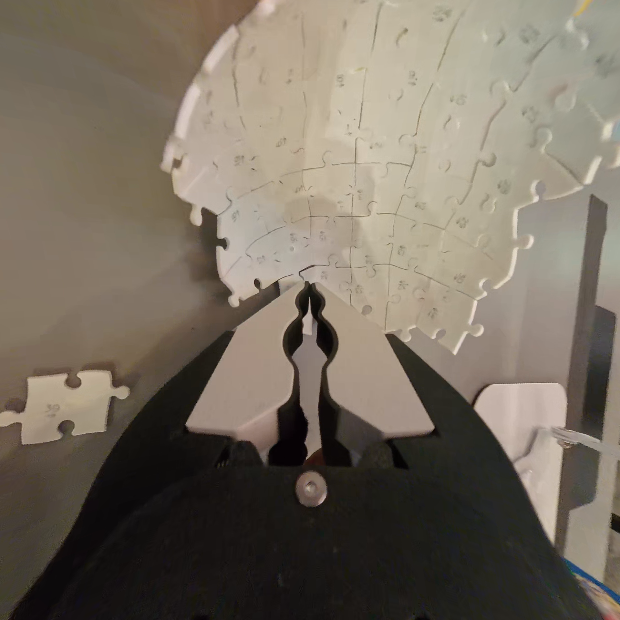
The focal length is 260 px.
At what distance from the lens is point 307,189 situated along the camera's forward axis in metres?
0.13

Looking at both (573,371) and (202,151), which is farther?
(573,371)

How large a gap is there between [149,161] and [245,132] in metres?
0.06

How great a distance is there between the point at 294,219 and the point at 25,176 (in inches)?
4.32

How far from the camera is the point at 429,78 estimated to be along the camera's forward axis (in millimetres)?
91

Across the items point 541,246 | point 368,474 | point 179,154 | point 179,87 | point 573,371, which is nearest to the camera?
point 368,474

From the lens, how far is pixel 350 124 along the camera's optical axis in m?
0.11

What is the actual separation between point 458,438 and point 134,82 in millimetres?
185

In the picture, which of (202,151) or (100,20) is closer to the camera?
(202,151)

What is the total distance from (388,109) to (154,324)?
0.454 ft

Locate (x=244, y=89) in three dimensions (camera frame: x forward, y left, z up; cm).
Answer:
(8.0, 2.0, 6.8)

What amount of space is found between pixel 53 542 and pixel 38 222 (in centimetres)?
13.5

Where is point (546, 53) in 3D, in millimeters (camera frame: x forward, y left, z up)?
(71, -65, 71)

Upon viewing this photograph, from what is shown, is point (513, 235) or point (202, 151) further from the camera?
point (513, 235)

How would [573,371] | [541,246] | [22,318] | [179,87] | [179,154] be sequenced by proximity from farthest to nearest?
[573,371] → [541,246] → [179,87] → [22,318] → [179,154]

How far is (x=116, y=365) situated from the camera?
119 mm

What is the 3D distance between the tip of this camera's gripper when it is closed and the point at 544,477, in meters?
0.34

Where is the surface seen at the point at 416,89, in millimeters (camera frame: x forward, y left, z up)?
(95, -39, 81)

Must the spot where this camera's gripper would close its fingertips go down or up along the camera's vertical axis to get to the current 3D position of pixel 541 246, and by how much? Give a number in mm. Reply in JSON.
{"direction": "up", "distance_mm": 51}

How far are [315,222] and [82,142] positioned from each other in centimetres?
10.7

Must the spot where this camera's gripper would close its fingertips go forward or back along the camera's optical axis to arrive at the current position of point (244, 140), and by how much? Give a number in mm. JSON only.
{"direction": "back", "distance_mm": 57}

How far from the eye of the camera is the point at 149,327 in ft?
0.41

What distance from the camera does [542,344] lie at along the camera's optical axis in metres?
0.28

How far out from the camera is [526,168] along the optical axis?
0.311ft

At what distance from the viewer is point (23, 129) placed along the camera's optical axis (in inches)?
4.04

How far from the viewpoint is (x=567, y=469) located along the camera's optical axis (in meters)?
0.31

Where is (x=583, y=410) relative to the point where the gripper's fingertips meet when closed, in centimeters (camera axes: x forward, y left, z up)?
(17.4, -34.3, -14.1)
